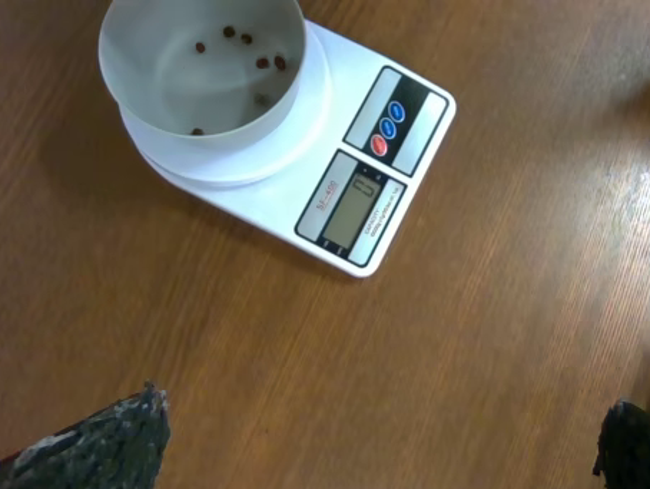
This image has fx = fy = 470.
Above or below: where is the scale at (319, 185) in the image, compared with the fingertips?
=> The scale at (319, 185) appears above the fingertips in the image.
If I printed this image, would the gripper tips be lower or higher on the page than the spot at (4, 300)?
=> The gripper tips are lower in the image.
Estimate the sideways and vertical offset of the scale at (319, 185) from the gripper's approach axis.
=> You'd move 0.049 m to the left and 0.024 m down.
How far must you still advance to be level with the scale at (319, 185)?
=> The scale at (319, 185): 0.241 m.
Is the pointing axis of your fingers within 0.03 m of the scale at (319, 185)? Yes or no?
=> No
